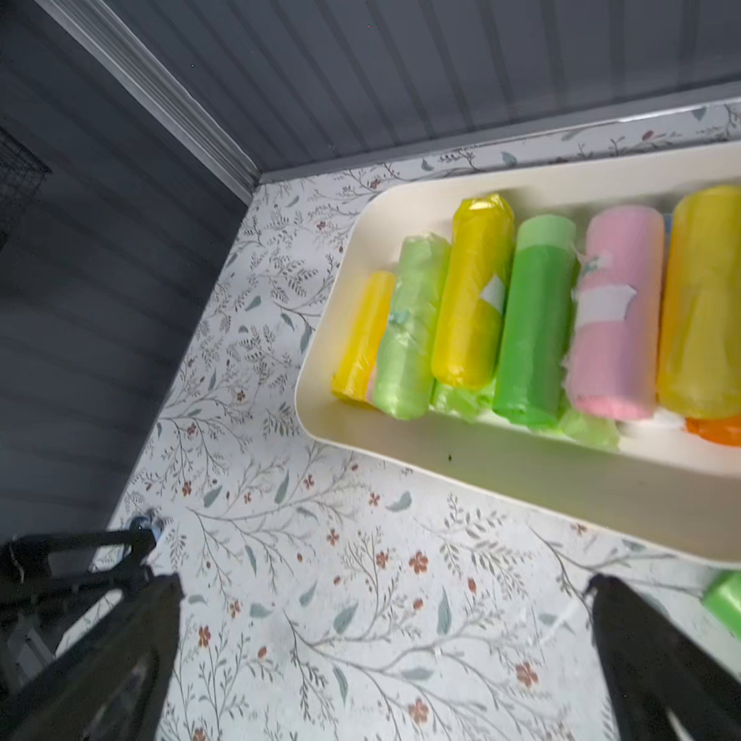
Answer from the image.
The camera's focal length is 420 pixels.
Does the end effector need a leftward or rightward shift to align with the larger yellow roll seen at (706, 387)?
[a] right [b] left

a

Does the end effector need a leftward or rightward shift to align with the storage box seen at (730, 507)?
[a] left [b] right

b

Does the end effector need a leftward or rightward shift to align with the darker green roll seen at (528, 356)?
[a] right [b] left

a

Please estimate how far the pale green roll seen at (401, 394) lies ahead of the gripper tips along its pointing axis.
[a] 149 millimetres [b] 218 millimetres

b

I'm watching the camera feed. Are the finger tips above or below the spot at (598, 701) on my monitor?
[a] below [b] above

b

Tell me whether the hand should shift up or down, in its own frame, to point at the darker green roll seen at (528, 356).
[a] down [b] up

a

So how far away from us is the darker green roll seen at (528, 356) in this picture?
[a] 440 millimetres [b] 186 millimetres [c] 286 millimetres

c

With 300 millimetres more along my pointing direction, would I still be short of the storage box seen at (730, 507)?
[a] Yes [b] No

b

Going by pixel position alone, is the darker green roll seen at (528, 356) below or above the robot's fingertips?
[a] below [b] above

b

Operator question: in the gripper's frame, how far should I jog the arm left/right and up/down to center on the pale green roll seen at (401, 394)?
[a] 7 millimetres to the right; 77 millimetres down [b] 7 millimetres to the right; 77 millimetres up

a

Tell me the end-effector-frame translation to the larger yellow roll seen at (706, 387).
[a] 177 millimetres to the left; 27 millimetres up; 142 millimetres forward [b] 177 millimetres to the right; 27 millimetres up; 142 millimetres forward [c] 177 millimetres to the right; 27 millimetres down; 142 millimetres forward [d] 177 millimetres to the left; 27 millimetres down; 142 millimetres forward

c

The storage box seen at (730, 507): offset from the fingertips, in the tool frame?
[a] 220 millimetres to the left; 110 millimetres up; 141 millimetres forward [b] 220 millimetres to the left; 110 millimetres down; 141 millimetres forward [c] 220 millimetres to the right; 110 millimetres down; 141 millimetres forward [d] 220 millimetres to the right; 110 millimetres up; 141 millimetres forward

c

